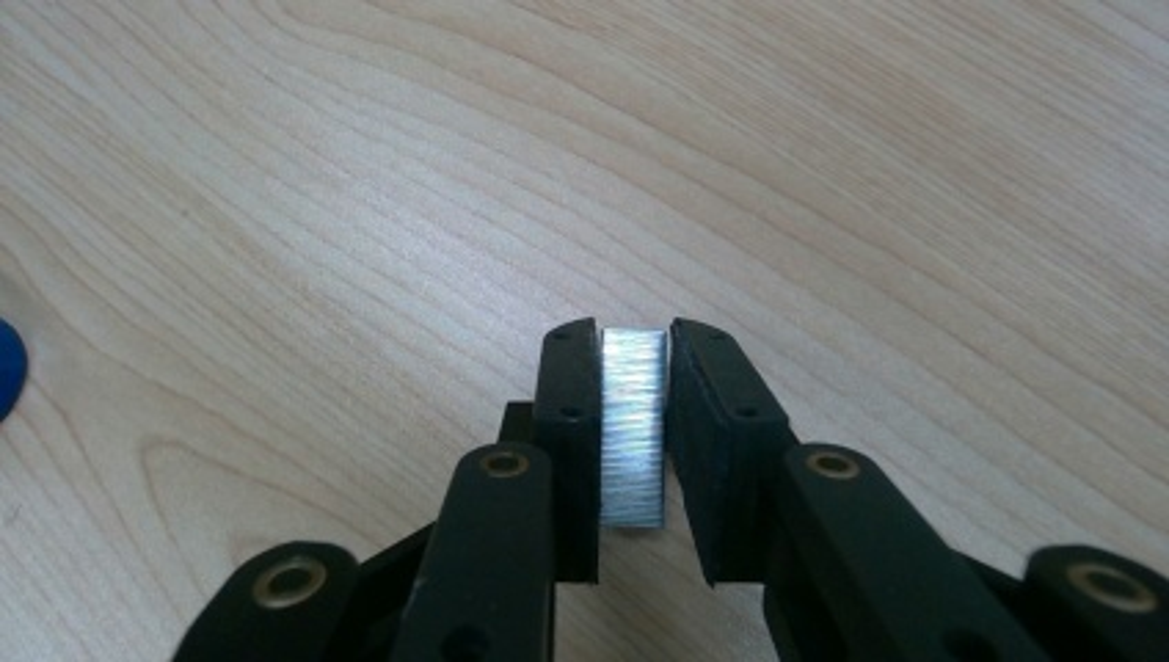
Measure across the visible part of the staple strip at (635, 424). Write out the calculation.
Physical span ≈ 3.2 cm
Opposite edges: (635, 329), (635, 528)
Apparent span = 528 - 329 = 199 px
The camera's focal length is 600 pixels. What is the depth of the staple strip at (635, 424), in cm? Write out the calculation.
Depth = focal length · physical span / apparent span = 600 · 3.2 / 199 = 9.6 cm
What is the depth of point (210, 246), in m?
0.13
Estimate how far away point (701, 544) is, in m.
0.08
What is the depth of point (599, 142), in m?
0.14
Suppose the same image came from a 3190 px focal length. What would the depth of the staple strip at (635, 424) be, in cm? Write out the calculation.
Depth = focal length · physical span / apparent span = 3190 · 3.2 / 199 = 51.3 cm
